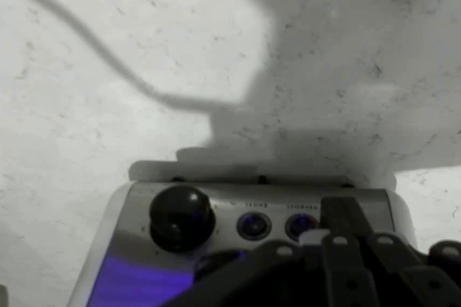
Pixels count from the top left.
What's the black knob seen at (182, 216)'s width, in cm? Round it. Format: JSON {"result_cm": 3}
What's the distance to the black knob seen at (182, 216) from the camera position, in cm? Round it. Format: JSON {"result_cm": 17}
